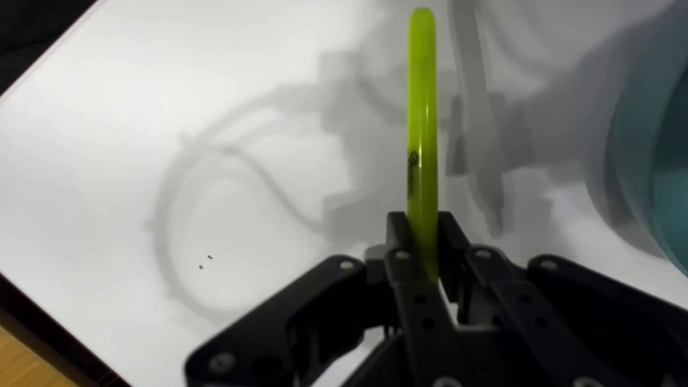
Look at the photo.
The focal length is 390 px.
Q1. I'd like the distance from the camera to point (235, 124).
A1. 220 millimetres

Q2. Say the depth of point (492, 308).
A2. 101 millimetres

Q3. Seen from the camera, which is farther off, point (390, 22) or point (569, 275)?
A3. point (390, 22)

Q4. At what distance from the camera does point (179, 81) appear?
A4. 212 millimetres

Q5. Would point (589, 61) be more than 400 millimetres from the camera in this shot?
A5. no

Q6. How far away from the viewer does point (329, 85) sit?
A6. 213 millimetres

